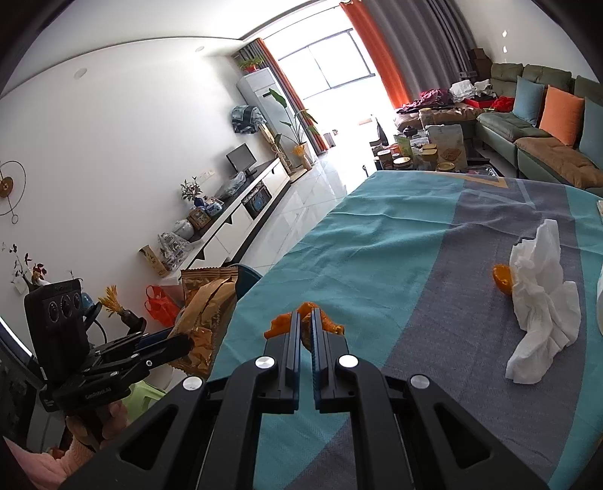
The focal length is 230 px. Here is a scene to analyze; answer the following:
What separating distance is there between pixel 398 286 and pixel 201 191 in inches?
90.75

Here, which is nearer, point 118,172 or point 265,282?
point 265,282

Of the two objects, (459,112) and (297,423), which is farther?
(459,112)

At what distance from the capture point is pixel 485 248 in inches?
6.83

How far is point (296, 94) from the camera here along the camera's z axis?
2937 mm

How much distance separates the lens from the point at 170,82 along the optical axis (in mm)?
1723

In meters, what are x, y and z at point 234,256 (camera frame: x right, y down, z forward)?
(-0.614, -0.041, 2.010)

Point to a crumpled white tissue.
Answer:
(539, 302)

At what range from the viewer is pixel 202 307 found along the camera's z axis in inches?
7.24

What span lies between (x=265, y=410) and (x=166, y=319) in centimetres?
168.4

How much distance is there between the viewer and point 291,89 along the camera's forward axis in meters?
2.88

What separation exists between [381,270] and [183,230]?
1949 mm

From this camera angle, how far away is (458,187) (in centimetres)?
25.6

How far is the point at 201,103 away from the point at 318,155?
6.703 ft

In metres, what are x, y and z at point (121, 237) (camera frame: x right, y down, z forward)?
(-1.431, -0.185, 1.409)

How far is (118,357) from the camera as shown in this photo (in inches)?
6.59

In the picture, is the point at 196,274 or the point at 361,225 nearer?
the point at 196,274

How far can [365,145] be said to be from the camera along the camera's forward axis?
2.95 meters
